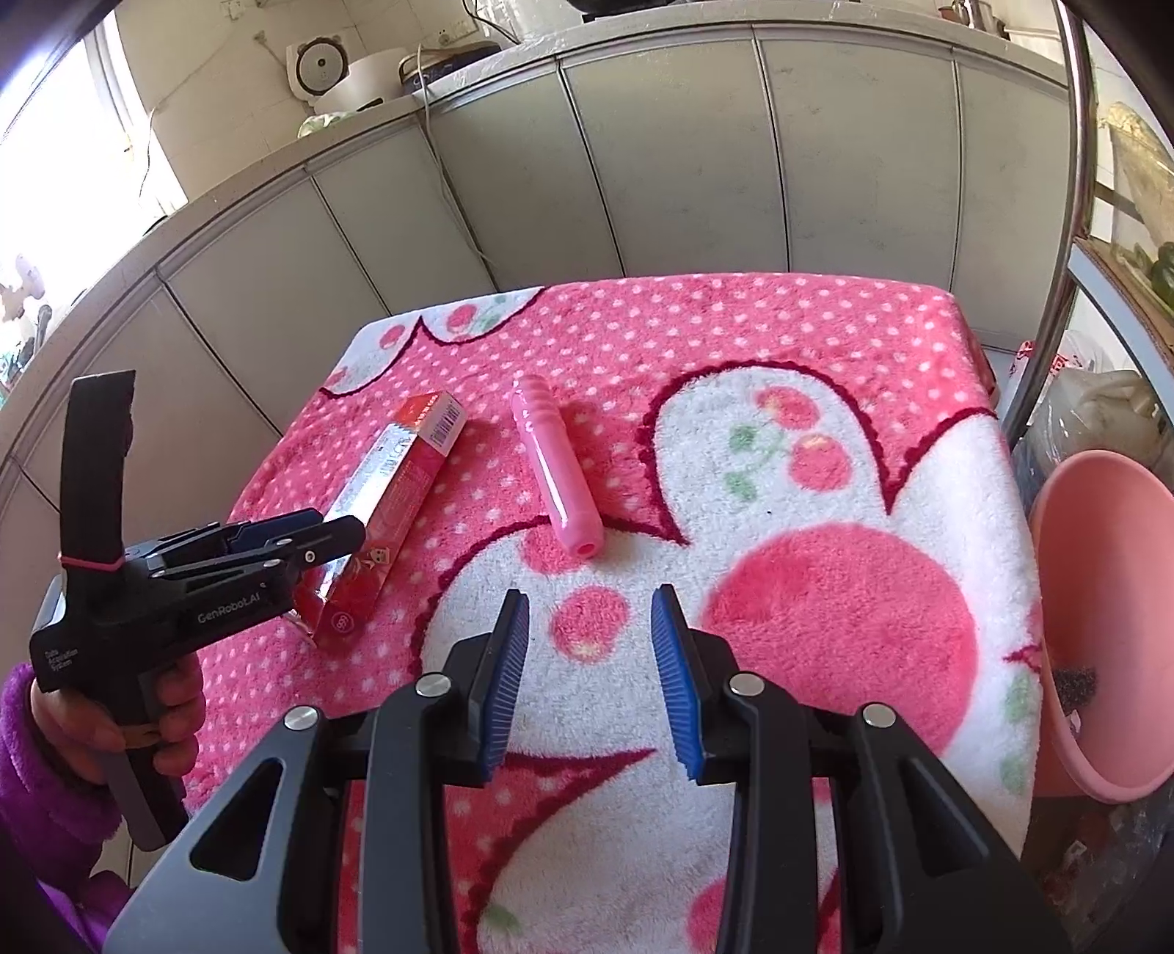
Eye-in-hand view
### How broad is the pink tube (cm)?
2.1 centimeters.

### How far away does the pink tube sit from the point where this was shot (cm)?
20.2 centimeters.

